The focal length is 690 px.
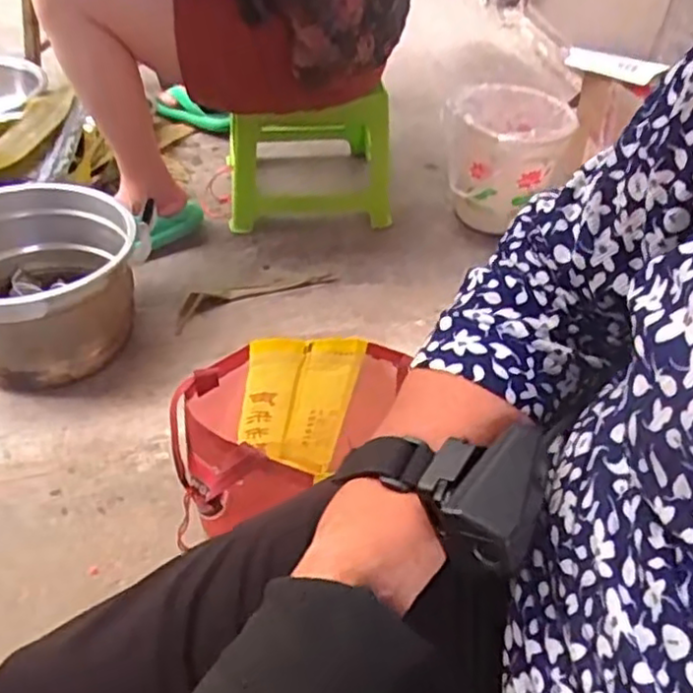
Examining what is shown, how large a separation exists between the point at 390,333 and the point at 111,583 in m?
0.602

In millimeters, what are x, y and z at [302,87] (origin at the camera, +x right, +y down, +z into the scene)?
(-68, -402, 1072)

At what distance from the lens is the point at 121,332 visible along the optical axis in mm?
1060

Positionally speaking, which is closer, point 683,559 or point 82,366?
point 683,559

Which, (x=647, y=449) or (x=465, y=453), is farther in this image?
(x=465, y=453)

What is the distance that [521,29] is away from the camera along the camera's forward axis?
199.9 cm

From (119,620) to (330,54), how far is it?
0.891 metres

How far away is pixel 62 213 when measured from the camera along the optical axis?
1121 mm

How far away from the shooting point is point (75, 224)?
1.136 m

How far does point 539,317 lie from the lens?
0.353m

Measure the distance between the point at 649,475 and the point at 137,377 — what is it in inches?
36.34

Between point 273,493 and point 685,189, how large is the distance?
470 millimetres

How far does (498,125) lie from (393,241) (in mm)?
301

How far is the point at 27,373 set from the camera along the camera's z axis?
1010mm

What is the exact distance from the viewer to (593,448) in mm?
319

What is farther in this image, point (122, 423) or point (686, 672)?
point (122, 423)

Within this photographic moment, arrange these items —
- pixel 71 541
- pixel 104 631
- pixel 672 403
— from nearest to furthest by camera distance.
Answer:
pixel 672 403, pixel 104 631, pixel 71 541

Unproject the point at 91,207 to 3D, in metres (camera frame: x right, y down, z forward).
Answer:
(-0.412, -0.224, 1.115)

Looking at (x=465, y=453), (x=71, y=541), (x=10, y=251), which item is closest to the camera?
(x=465, y=453)

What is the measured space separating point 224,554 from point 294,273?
0.925 metres

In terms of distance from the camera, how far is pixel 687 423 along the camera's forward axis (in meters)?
0.230

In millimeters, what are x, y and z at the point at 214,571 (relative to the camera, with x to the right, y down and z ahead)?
(-71, 121, 372)

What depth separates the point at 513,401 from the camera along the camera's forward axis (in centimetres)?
34.0
